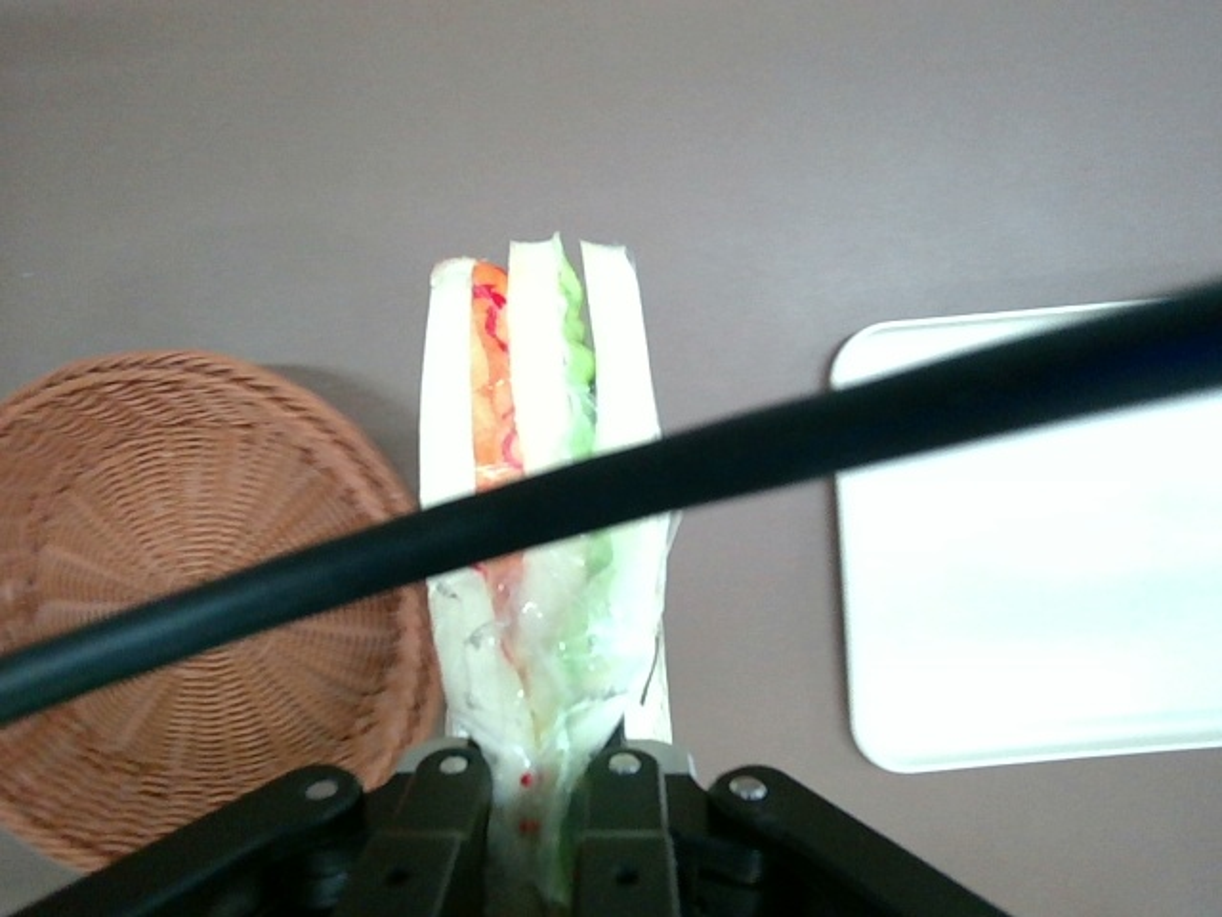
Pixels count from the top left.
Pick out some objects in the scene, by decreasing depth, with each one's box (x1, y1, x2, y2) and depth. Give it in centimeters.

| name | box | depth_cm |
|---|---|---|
| white rectangular tray | [832, 304, 1222, 772] | 43.5 |
| brown wicker basket | [0, 352, 441, 869] | 42.2 |

